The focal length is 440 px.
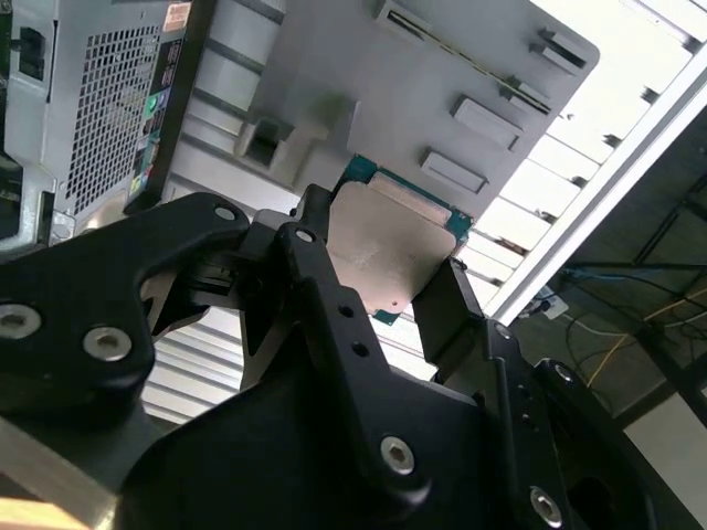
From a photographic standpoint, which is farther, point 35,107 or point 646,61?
point 646,61

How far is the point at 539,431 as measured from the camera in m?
0.083

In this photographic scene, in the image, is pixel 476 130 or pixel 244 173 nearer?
pixel 476 130

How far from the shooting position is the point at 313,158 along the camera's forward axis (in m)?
0.224

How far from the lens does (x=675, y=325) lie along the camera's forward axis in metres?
1.454

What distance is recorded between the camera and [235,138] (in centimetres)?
36.8

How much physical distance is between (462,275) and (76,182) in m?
0.228

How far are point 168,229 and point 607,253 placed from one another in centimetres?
147.6

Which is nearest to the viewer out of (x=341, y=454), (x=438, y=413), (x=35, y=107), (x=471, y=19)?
(x=341, y=454)

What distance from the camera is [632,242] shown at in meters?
1.297

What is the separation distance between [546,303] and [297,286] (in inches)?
57.80

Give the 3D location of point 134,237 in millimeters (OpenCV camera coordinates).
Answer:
(-41, -5, 83)

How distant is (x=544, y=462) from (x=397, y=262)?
8.1 cm

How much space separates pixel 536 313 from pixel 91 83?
4.806 feet

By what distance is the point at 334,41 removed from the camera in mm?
320

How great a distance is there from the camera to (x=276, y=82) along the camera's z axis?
13.30 inches

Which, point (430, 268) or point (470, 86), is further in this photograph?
point (470, 86)

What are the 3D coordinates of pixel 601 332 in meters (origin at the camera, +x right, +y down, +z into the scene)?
(0.871, 0.245, 1.513)

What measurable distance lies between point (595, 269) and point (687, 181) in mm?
336

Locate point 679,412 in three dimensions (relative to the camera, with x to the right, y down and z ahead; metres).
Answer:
(1.201, 0.548, 1.582)

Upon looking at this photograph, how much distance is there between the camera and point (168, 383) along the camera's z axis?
53.2 cm

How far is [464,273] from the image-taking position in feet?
0.475

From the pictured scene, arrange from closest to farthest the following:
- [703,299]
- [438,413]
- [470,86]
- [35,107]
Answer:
[438,413]
[35,107]
[470,86]
[703,299]
